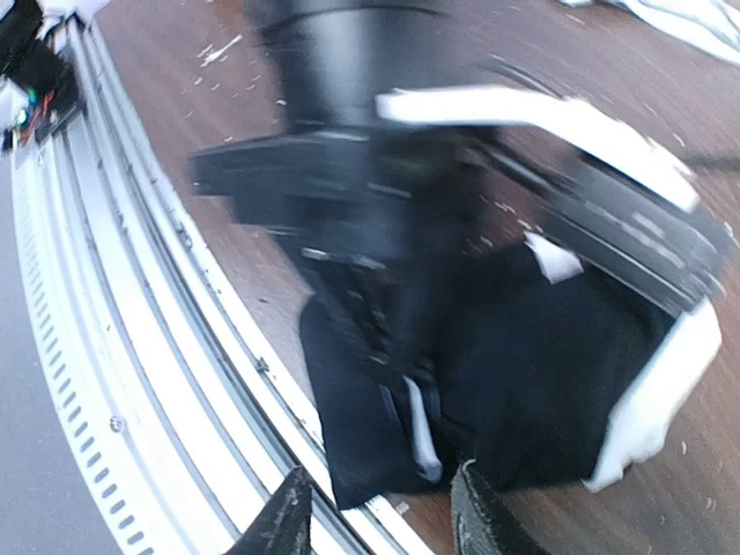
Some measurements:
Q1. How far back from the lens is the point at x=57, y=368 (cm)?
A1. 20.5 cm

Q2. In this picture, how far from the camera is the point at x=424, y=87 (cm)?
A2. 9.9 cm

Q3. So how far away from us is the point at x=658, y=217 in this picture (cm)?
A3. 7.2 cm

